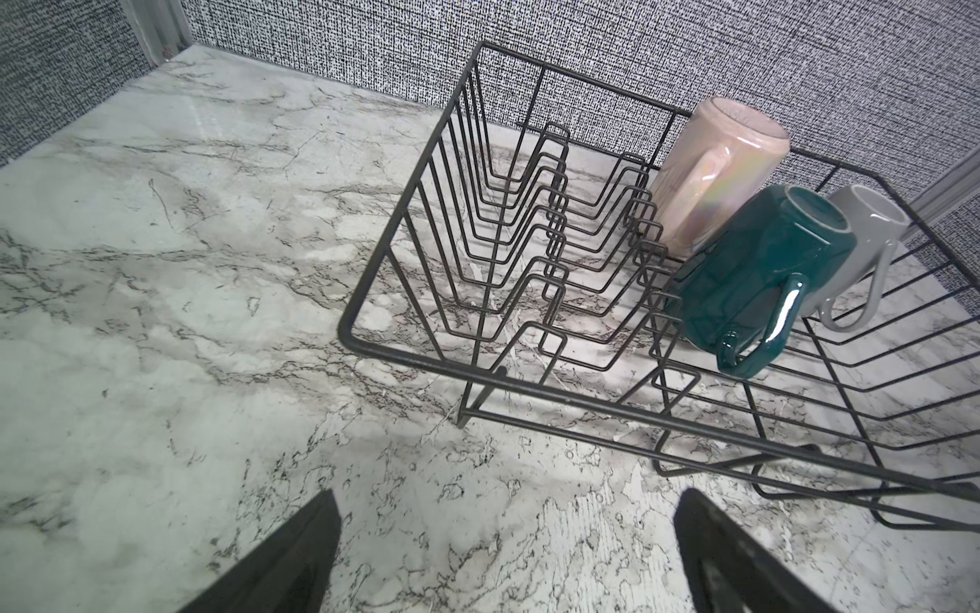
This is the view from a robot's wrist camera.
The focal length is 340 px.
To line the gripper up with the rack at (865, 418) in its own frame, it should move 355 mm to the right and 144 mm down.
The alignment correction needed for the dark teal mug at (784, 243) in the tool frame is 188 mm to the right and 26 mm up.
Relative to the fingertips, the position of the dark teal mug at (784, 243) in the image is higher.
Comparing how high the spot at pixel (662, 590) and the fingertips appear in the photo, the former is lower.
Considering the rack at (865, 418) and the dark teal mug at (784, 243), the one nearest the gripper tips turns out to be the dark teal mug.
